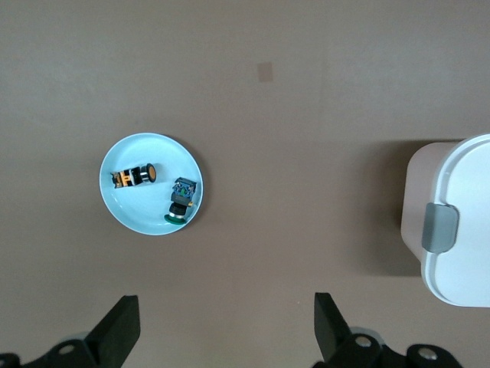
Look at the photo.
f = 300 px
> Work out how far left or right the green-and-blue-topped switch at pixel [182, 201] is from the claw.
Estimate: 103 mm left.
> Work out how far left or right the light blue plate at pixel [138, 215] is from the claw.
Estimate: 193 mm left.
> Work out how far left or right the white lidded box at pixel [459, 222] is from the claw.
Estimate: 281 mm right.
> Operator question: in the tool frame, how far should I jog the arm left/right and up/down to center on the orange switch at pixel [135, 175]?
Go 180 mm left and 52 mm up.
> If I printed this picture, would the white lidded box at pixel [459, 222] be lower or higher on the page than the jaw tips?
In the picture, the white lidded box at pixel [459, 222] appears higher than the jaw tips.
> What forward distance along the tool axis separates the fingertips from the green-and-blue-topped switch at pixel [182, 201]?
Approx. 352 mm.
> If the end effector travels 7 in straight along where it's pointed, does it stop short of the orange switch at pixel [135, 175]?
Yep.
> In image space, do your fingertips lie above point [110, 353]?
Yep.
